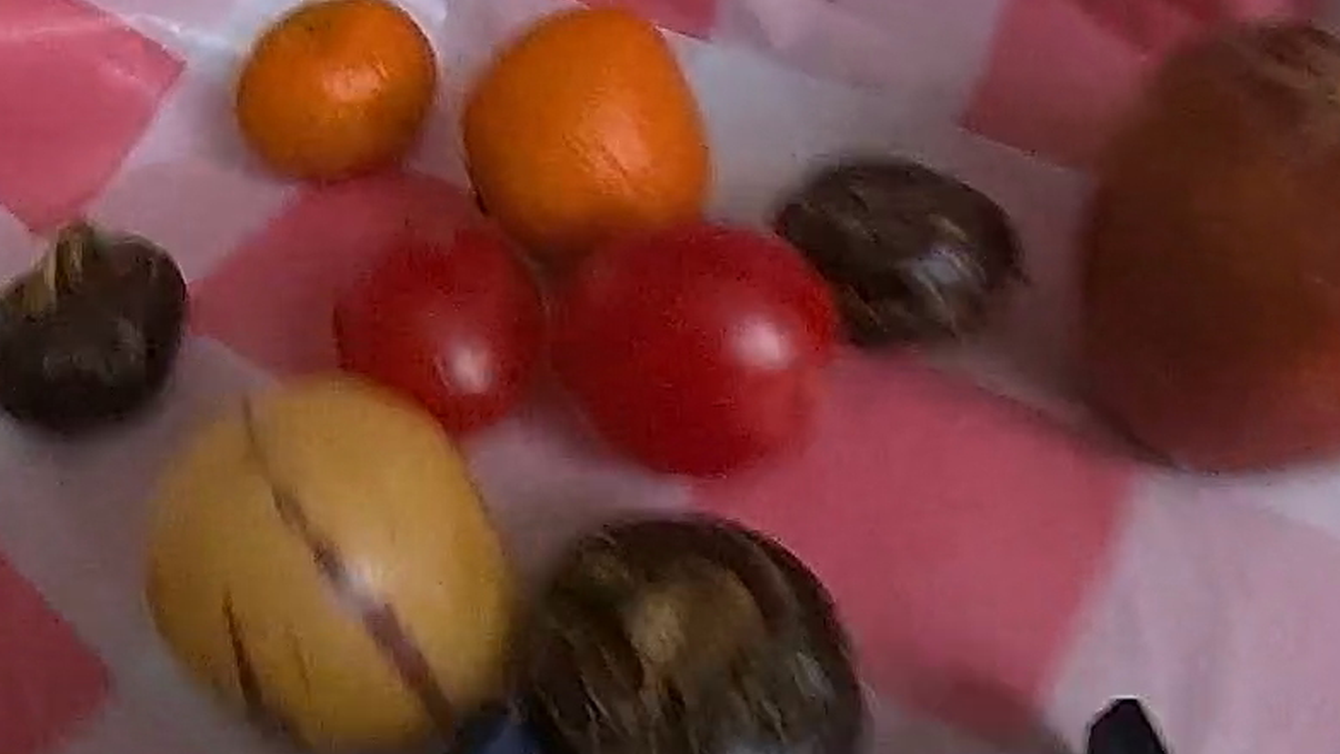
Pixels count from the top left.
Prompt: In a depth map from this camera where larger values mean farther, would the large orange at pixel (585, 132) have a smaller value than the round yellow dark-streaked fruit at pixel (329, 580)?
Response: No.

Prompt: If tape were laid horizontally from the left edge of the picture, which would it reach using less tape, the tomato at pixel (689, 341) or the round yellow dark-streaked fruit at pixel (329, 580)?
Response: The round yellow dark-streaked fruit.

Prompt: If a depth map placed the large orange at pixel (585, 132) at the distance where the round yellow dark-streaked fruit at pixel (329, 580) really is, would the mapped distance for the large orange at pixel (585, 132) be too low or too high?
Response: Too low.

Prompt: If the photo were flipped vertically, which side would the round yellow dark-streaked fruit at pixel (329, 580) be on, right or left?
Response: Left.

